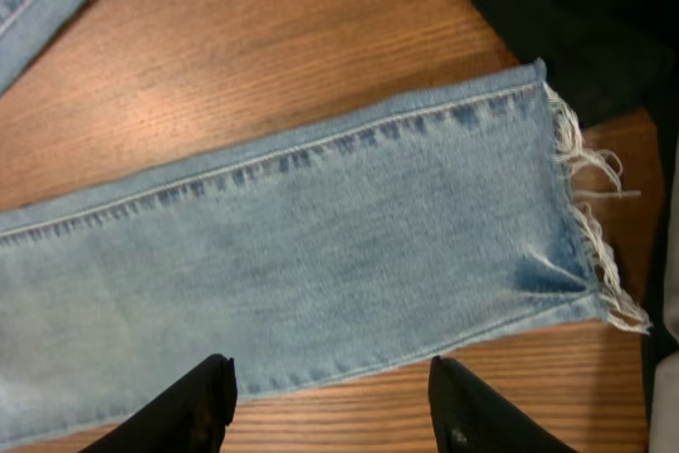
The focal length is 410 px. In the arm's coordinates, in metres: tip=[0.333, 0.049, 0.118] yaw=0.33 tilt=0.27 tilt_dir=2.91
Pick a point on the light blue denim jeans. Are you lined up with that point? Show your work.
Light blue denim jeans: at (374, 239)
Where the gripper would land: (389, 225)
Error right in the image ~ -0.007 m
Error up in the image ~ -0.009 m
Image right, in the arm's axes = (cos(yaw), sin(yaw)) = (cos(0.33), sin(0.33)) = (0.946, 0.324)
Image up, in the arm's axes = (-sin(yaw), cos(yaw)) = (-0.324, 0.946)
Move = error right * image right + error up * image up = -0.007 * (0.946, 0.324) + (-0.009) * (-0.324, 0.946) = (-0.004, -0.011) m
Goal = tip + move = (0.333, 0.049) + (-0.004, -0.011) = (0.329, 0.038) m
Distance to move = sqrt((-0.004)**2 + (-0.011)**2) = 0.012 m
Lined up (within 0.02 m)? 0.012 < 0.02, so yes
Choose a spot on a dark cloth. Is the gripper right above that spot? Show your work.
Dark cloth: at (610, 44)
Where the gripper would land: (389, 225)
Error right in the image ~ 0.085 m
Error up in the image ~ 0.084 m
Image right, in the arm's axes = (cos(yaw), sin(yaw)) = (cos(0.33), sin(0.33)) = (0.946, 0.324)
Image up, in the arm's axes = (-sin(yaw), cos(yaw)) = (-0.324, 0.946)
Move = error right * image right + error up * image up = 0.085 * (0.946, 0.324) + 0.084 * (-0.324, 0.946) = (0.053, 0.107) m
Goal = tip + move = (0.333, 0.049) + (0.053, 0.107) = (0.386, 0.156) m
Distance to move = sqrt(0.053**2 + 0.107**2) = 0.119 m
Lined up (within 0.02 m)? 0.119 >= 0.02, so no
